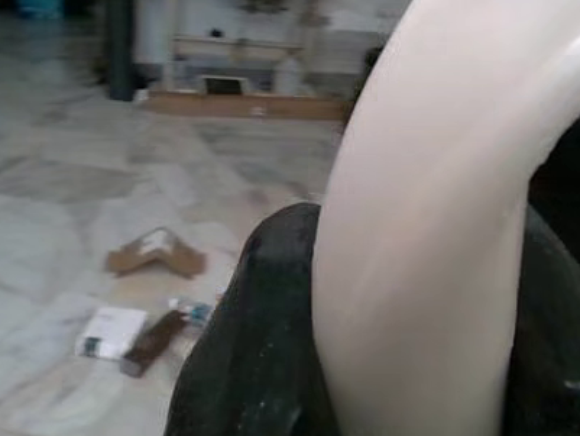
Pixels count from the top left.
Prompt: Give the depth of point (496, 435) relative to the camera. Use a full sentence.
Response: The distance between the lens and point (496, 435) is 62 millimetres.

Prompt: Estimate how far from the lens point (327, 364) is. Use a full sentence.
Response: Looking through the camera, point (327, 364) is about 60 millimetres away.

Prompt: Can you tell how far point (222, 315) is from the camera? Use a full sentence.
Response: Point (222, 315) lies at roughly 69 millimetres from the camera.

Prompt: What's farther from the viewpoint: point (151, 351) or point (357, 320)? Use a full sentence.
Response: Between point (357, 320) and point (151, 351), the one that lies farther from the camera is point (151, 351).

Prompt: Do you think point (317, 242) or point (100, 383) is closer to the camera? Use a full sentence.
Response: Comparing point (317, 242) with point (100, 383), the nearer to the camera is point (317, 242).

Prompt: How far is point (100, 383) to point (327, 364)? Use a full sentence.
Response: The Euclidean distance from point (100, 383) to point (327, 364) measures 1208 millimetres.

